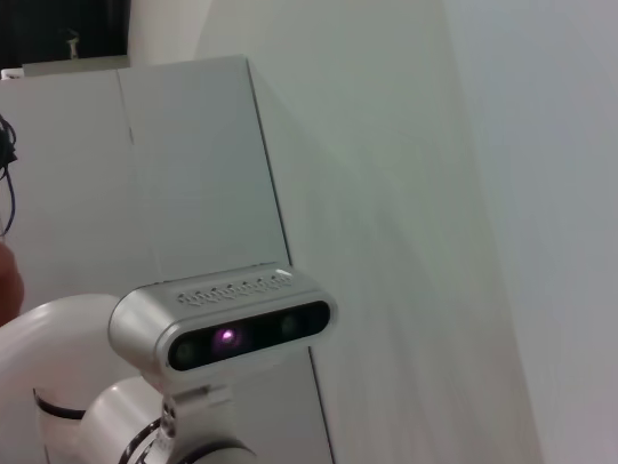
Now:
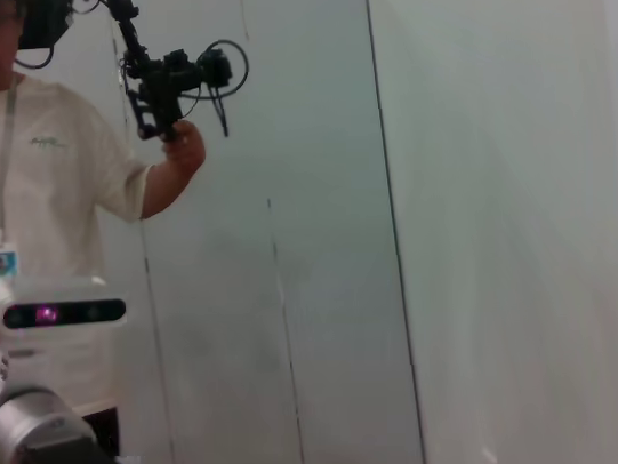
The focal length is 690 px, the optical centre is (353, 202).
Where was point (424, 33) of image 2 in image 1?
[310, 116]
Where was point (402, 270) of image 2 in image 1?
[314, 360]
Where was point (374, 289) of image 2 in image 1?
[286, 385]
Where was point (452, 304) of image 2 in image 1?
[366, 390]
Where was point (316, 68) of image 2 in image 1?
[207, 159]
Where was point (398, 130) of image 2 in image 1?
[295, 215]
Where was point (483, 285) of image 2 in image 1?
[393, 365]
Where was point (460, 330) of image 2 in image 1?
[377, 417]
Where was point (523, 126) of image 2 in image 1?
[411, 196]
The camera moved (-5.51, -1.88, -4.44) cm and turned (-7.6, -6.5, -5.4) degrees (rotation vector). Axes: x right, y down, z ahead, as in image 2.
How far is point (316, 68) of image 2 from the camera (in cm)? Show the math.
Same point in image 1: (207, 159)
Lens distortion: small
With the camera's turn undone = (207, 159) rotated by (7.6, 6.5, 5.4) degrees = (294, 57)
Parallax in x = 294 - 316 = -22 px
Pixels from centre = 294 - 353 = -59 px
Depth = (focal length * move right - pixels from centre * move ahead) / parallax = (690 * (-5.51) - (-59) * (-4.44)) / (-22) = (-3801.9 - 261.96) / (-22) = -4063.86 / (-22) = 184.7 cm
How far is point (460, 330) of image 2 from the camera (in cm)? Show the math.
Same point in image 1: (377, 417)
Lens distortion: small
With the camera's turn undone = (377, 417) rotated by (7.6, 6.5, 5.4) degrees = (438, 326)
Parallax in x = 438 - 460 = -22 px
Pixels from centre = 438 - 353 = 85 px
Depth = (focal length * move right - pixels from centre * move ahead) / parallax = (690 * (-5.51) - 85 * (-4.44)) / (-22) = (-3801.9 - (-377.4)) / (-22) = -3424.5 / (-22) = 155.7 cm
